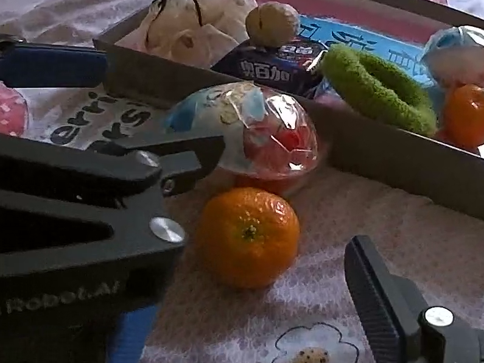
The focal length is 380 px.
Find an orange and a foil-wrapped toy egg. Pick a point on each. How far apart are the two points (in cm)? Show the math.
Orange: at (249, 237), depth ≈ 13.0 cm
Foil-wrapped toy egg: at (251, 124), depth ≈ 14.7 cm
Difference across the image ≈ 4.1 cm
Depth difference = 14.7 - 13.0 = 1.7 cm
Total distance = √(difference across the image² + depth difference²) = √(4.1² + 1.7²) = 4.4 cm
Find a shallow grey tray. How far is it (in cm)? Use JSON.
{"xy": [415, 161], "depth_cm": 17.1}
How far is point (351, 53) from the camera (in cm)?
18.9
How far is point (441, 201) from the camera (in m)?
0.177
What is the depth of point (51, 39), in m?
0.290
